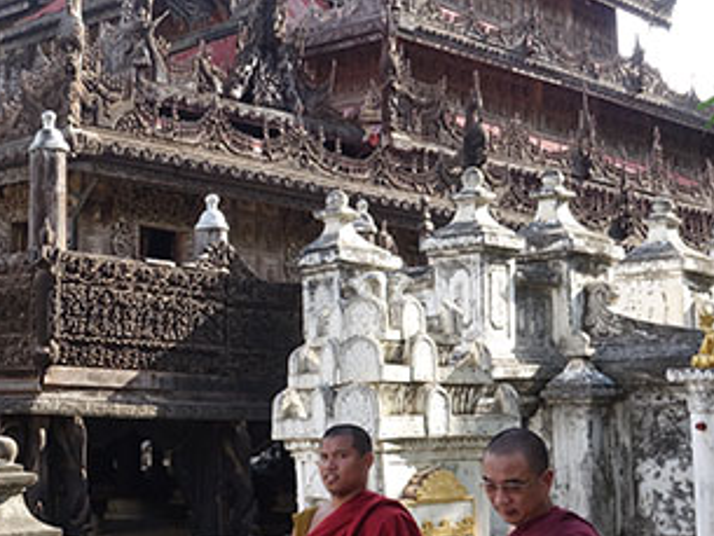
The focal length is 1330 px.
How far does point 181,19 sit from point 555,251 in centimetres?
1331

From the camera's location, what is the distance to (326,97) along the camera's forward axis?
20670 mm

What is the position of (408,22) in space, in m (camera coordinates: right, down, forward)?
(0.94, -4.52, 24.38)

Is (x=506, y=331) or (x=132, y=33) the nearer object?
(x=506, y=331)

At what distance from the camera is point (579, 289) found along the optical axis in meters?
11.9

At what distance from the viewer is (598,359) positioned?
11398mm

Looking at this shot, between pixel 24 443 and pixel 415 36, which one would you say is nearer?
pixel 24 443

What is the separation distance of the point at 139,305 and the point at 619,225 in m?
9.33

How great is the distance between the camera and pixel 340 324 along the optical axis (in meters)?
9.45

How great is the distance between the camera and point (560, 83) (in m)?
28.7

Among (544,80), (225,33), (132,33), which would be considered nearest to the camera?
(132,33)

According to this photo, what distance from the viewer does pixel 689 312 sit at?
44.6 feet

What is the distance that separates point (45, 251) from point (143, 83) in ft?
14.6

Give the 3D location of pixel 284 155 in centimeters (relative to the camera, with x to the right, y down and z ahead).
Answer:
(-91, -142, 1663)

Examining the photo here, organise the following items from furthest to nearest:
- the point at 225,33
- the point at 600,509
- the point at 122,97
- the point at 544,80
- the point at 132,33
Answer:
the point at 544,80 → the point at 225,33 → the point at 132,33 → the point at 122,97 → the point at 600,509

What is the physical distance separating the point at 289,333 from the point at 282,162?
3.07m

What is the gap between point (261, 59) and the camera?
19.5m

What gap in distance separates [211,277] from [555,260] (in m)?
3.64

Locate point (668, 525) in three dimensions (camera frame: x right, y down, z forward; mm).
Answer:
(2505, 2077, 11013)

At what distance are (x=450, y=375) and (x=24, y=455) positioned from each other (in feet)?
17.1

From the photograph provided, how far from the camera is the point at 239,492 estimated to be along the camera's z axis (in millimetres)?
14253

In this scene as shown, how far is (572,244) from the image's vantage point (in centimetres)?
1170

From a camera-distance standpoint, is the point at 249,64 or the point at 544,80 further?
the point at 544,80
